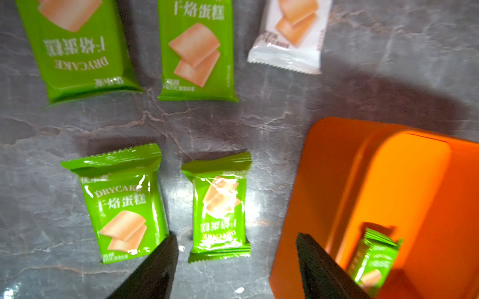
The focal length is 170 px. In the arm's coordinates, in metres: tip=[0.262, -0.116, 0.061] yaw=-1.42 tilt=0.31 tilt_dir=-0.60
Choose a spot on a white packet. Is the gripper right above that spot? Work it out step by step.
White packet: pixel (287, 47)
Where the gripper would land: (227, 203)
Gap right in the image: about 0.043 m
Gap up in the image: about 0.107 m
Image right, in the arm's axes = (cos(yaw), sin(yaw)) = (cos(-1.42), sin(-1.42)) = (0.150, -0.989)
Image up, in the arm's axes = (-sin(yaw), cos(yaw)) = (0.989, 0.150)
Move = gap right * image right + gap up * image up = 0.043 * (0.150, -0.989) + 0.107 * (0.989, 0.150) = (0.112, -0.026) m
Target = tip + move = (0.262, -0.116) + (0.112, -0.026) = (0.374, -0.142) m
Distance to move = sqrt(0.112^2 + (-0.026)^2) = 0.115 m
Lined up (within 0.02 m)? 0.115 >= 0.02, so no
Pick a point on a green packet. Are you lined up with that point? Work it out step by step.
Green packet: pixel (117, 176)
Where the gripper would land: (227, 203)
Gap right in the image: about -0.072 m
Gap up in the image: about 0.029 m
Image right, in the arm's axes = (cos(yaw), sin(yaw)) = (cos(-1.42), sin(-1.42)) = (0.150, -0.989)
Image up, in the arm's axes = (-sin(yaw), cos(yaw)) = (0.989, 0.150)
Move = gap right * image right + gap up * image up = -0.072 * (0.150, -0.989) + 0.029 * (0.989, 0.150) = (0.018, 0.076) m
Target = tip + move = (0.262, -0.116) + (0.018, 0.076) = (0.280, -0.040) m
Distance to move = sqrt(0.018^2 + 0.076^2) = 0.078 m
Lined up (within 0.02 m)? 0.078 >= 0.02, so no
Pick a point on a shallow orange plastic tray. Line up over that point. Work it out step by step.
Shallow orange plastic tray: pixel (391, 179)
Where the gripper would land: (227, 203)
Gap right in the image: about 0.178 m
Gap up in the image: about -0.001 m
Image right, in the arm's axes = (cos(yaw), sin(yaw)) = (cos(-1.42), sin(-1.42)) = (0.150, -0.989)
Image up, in the arm's axes = (-sin(yaw), cos(yaw)) = (0.989, 0.150)
Move = gap right * image right + gap up * image up = 0.178 * (0.150, -0.989) + (-0.001) * (0.989, 0.150) = (0.026, -0.176) m
Target = tip + move = (0.262, -0.116) + (0.026, -0.176) = (0.288, -0.292) m
Distance to move = sqrt(0.026^2 + (-0.176)^2) = 0.178 m
Lined up already (within 0.02 m)? 0.178 >= 0.02, so no
